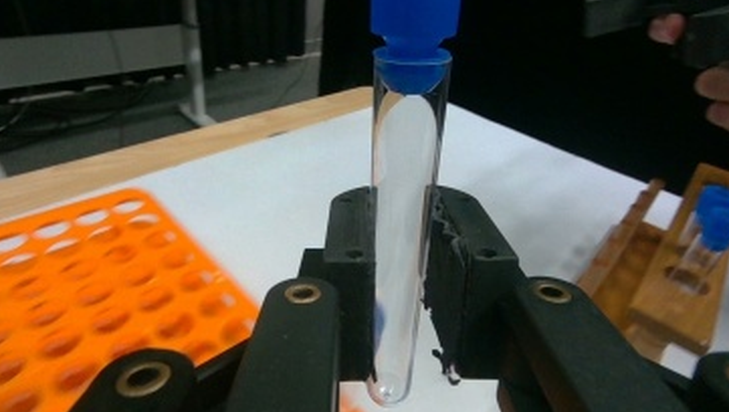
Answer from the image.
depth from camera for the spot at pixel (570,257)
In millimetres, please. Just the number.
386
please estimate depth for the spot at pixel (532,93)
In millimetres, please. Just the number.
1000
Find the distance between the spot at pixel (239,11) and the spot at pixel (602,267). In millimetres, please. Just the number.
2417
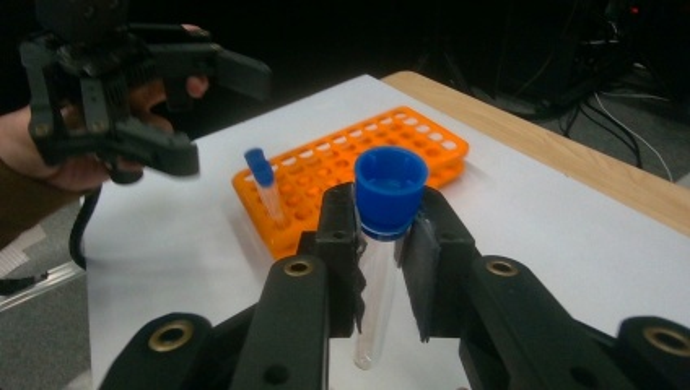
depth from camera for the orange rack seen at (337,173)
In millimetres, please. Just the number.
377
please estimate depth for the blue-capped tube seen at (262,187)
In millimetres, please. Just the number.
287
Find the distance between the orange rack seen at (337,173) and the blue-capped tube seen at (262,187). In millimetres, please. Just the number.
109
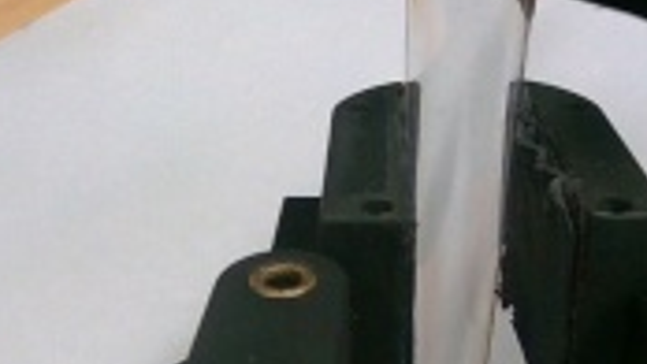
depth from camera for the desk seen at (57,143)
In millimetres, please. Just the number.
370
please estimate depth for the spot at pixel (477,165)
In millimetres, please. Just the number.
80
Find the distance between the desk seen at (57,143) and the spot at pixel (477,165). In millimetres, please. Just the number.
319
